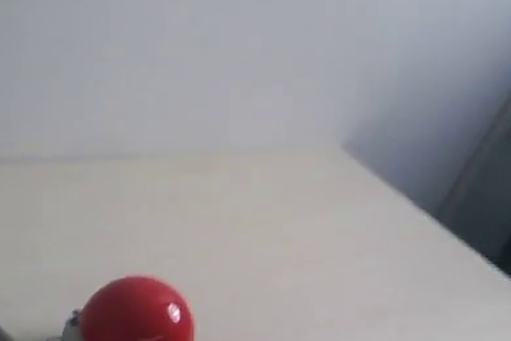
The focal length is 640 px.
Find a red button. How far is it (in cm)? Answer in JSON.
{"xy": [136, 322], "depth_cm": 48.2}
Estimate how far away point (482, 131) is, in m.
1.427
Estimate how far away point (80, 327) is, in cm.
49.4
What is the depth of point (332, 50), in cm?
92.1
